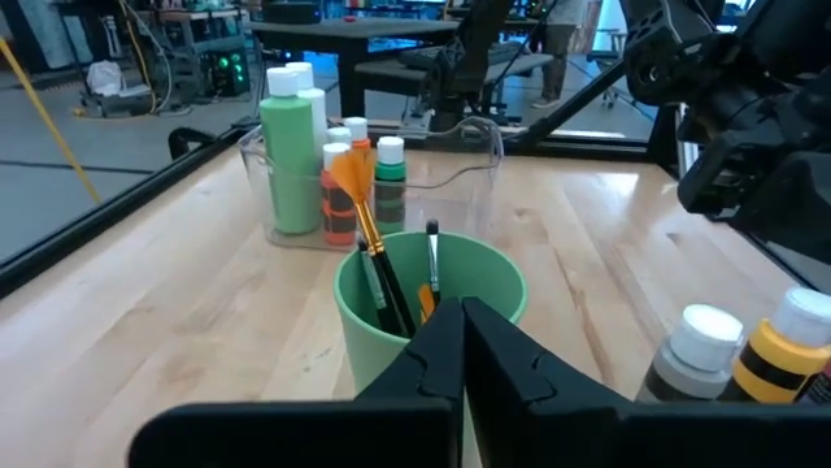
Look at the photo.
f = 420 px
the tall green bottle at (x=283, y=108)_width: 1.8 inches.
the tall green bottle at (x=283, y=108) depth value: 15.5 inches.
